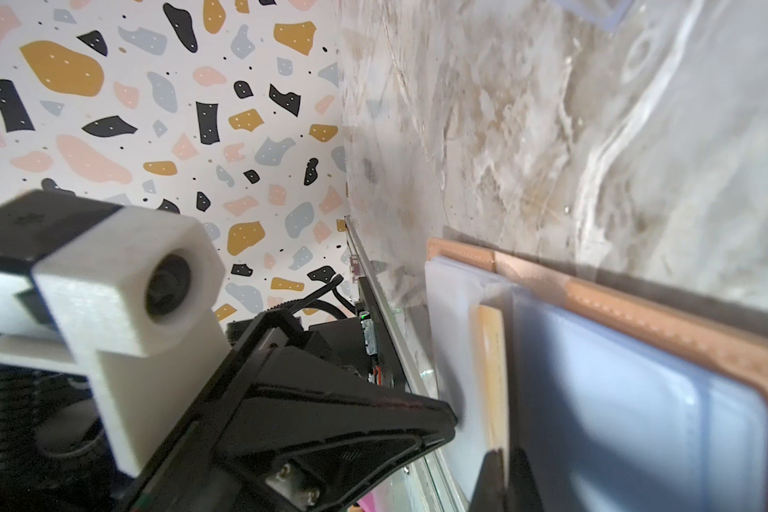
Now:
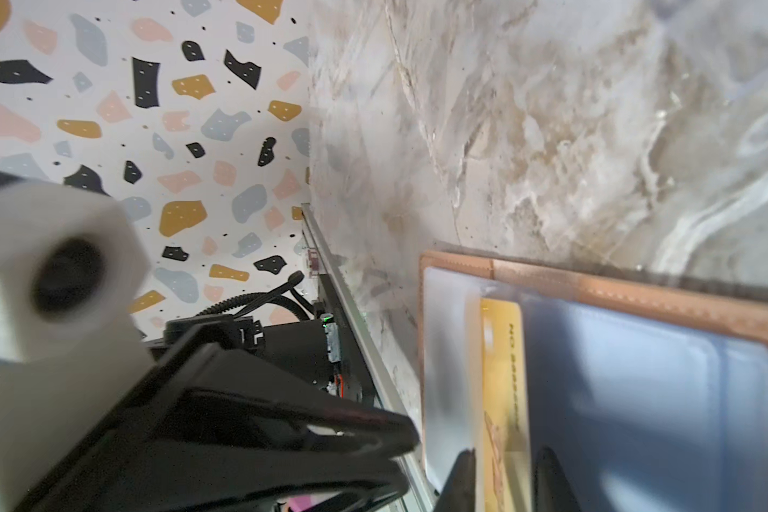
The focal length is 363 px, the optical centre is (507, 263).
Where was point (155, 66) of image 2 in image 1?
[214, 107]
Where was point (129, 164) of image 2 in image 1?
[200, 195]
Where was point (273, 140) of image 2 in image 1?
[315, 160]
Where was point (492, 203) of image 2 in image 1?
[465, 178]
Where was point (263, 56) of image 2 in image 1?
[301, 85]
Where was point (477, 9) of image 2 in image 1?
[441, 1]
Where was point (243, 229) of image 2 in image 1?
[296, 244]
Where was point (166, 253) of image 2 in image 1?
[235, 270]
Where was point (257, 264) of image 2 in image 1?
[310, 275]
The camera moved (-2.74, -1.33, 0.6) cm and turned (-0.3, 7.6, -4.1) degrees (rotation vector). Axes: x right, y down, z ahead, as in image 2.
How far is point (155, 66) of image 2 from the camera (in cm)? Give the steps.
Match in image 1: (214, 107)
Lens distortion: small, but non-square pixels can throw off triangulation
Depth by eye ≈ 44.1 cm
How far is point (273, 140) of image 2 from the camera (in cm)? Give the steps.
Match in image 1: (315, 160)
Lens distortion: small, but non-square pixels can throw off triangulation
Depth by eye ≈ 52.9 cm
